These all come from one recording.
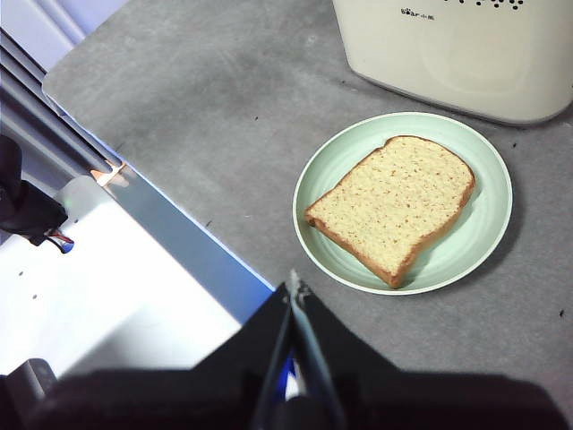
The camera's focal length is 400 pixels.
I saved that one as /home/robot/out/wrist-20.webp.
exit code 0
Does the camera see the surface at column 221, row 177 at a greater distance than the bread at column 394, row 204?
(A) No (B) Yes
(B) Yes

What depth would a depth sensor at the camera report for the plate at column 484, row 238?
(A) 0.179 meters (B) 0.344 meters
(B) 0.344 meters

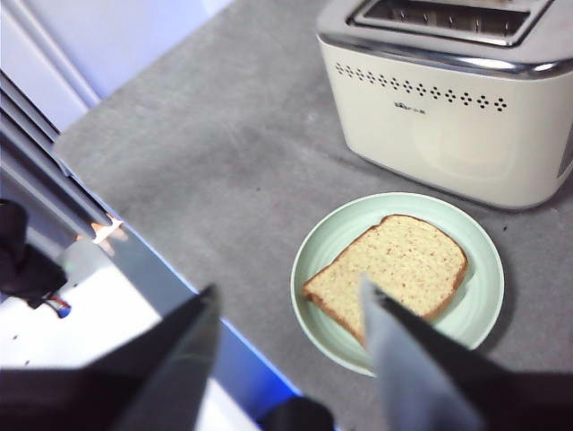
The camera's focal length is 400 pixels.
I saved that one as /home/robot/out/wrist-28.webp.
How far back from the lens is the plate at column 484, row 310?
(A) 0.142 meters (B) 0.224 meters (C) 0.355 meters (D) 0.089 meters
(C) 0.355 meters

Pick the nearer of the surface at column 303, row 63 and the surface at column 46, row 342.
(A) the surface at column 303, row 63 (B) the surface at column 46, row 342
(B) the surface at column 46, row 342

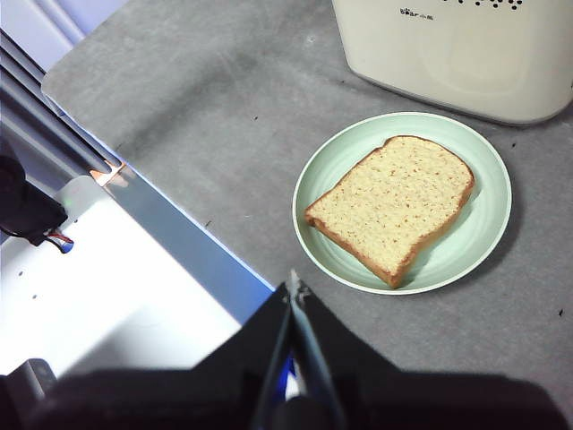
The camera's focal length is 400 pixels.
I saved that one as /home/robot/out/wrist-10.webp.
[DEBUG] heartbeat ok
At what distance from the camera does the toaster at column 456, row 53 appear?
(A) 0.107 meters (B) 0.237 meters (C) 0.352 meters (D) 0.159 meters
(C) 0.352 meters

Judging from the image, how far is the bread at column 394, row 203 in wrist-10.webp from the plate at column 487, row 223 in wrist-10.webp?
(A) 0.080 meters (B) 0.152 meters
(A) 0.080 meters

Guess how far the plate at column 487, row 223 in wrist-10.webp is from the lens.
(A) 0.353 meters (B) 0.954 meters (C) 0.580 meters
(A) 0.353 meters

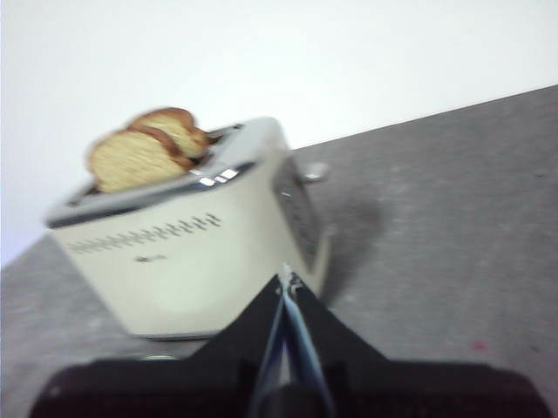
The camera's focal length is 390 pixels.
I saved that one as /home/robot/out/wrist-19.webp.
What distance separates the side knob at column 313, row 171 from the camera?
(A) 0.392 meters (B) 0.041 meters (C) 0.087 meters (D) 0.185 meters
(A) 0.392 meters

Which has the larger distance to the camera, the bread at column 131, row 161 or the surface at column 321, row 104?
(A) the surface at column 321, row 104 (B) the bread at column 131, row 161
(A) the surface at column 321, row 104

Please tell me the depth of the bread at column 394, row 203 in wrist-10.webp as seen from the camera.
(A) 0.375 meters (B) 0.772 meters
(A) 0.375 meters

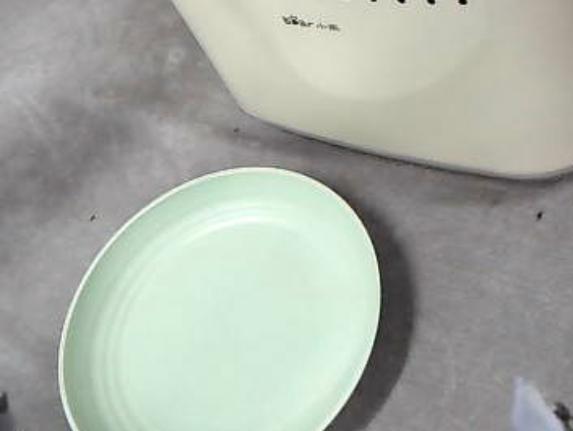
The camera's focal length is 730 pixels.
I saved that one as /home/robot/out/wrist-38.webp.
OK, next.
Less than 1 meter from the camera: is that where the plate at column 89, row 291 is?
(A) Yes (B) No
(A) Yes

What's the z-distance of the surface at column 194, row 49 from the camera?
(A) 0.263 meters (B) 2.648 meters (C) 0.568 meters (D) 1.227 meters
(C) 0.568 meters

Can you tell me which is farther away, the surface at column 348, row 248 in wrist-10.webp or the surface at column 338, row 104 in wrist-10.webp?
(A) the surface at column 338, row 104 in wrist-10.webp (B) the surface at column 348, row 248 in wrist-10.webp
(A) the surface at column 338, row 104 in wrist-10.webp

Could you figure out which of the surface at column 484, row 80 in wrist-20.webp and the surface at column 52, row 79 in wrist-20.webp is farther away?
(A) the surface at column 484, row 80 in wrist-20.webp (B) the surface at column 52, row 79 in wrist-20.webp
(B) the surface at column 52, row 79 in wrist-20.webp

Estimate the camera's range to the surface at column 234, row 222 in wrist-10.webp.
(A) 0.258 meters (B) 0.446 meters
(B) 0.446 meters

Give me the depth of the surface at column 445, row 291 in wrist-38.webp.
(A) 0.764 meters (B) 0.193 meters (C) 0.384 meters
(C) 0.384 meters

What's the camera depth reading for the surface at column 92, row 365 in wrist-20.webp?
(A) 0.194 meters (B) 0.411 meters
(B) 0.411 meters

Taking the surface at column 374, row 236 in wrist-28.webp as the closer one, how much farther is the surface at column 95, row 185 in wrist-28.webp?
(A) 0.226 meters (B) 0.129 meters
(A) 0.226 meters

